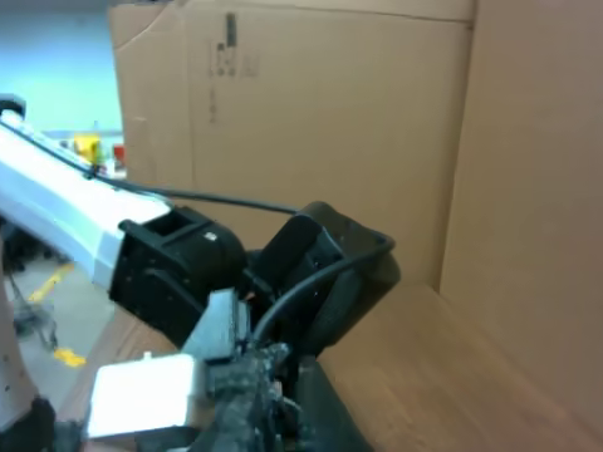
Q: Depth-wise, which is further back, the spot at (431, 285) or the spot at (393, 270)?
A: spot at (431, 285)
Q: Camera-to-spot at (554, 334) range, in mm? Roughly is fine. Number only.
A: 690
Q: I'd like the distance from the camera to the spot at (373, 49). (Unit: mm) Roughly is fine. Number only.
A: 966
Q: Farther one, the spot at (489, 131) or the spot at (67, 102)?
A: spot at (67, 102)
